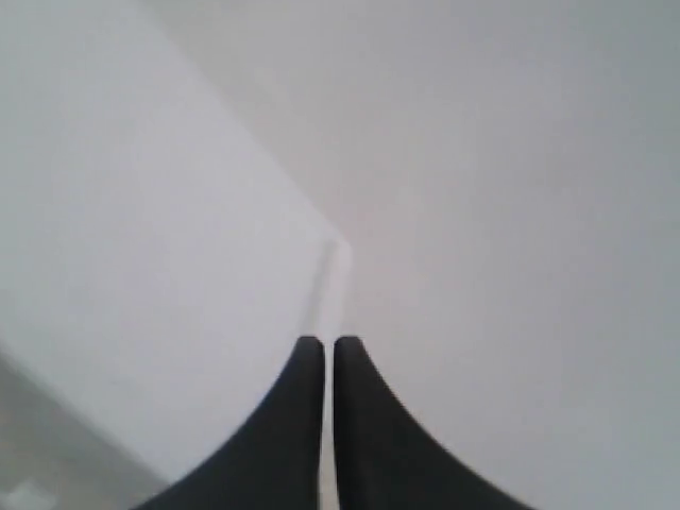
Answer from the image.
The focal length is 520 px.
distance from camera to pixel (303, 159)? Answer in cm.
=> 49.8cm
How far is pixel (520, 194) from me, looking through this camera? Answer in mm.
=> 488mm
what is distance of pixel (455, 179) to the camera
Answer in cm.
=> 48.8cm
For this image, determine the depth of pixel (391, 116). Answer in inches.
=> 18.5in
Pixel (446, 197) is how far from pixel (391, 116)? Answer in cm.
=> 9.3cm
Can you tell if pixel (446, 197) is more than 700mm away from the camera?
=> no
